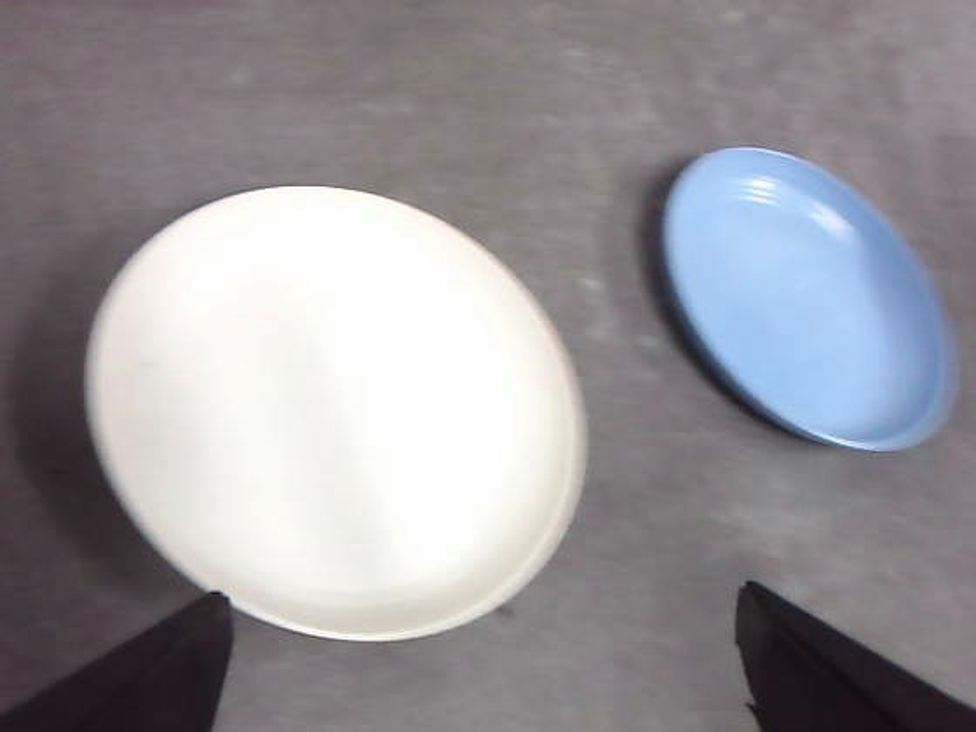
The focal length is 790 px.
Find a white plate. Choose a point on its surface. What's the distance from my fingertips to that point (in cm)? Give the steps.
Where the fingertips would meet: at (493, 609), depth ≈ 12.3 cm
White plate: at (335, 412), depth ≈ 34.9 cm
Ahead = object depth - fingertip depth = 34.9 - 12.3 = 22.6 cm
Right of the fingertips ≈ -6.8 cm
Down from the fingertips ≈ -3.3 cm
Total distance = sqrt(ahead^2 + right^2 + down^2) = sqrt(22.6^2 + (-6.8)^2 + (-3.3)^2) = 23.8 cm
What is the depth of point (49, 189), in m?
0.340
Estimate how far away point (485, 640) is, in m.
0.335
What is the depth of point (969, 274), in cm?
58.3
